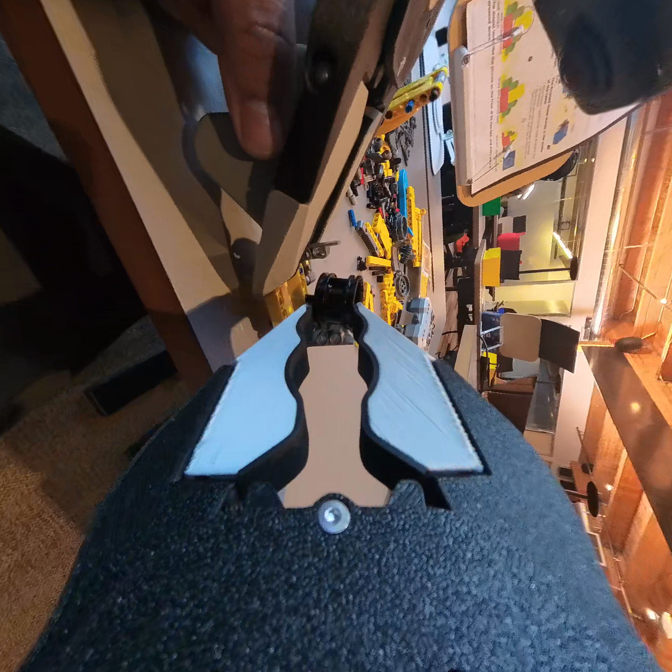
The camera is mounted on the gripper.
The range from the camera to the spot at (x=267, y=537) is 49mm.
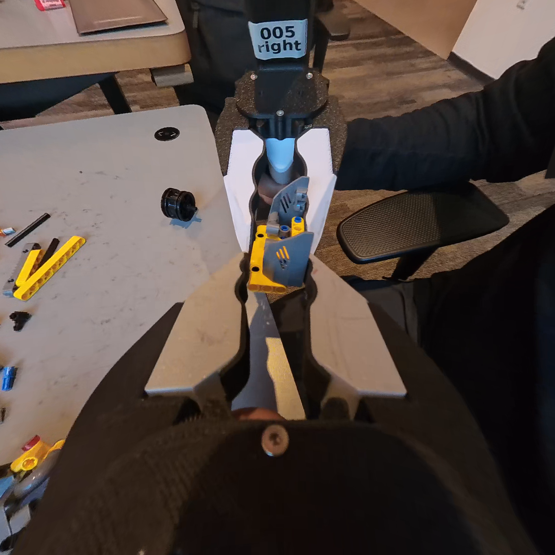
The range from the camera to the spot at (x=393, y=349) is 74mm.
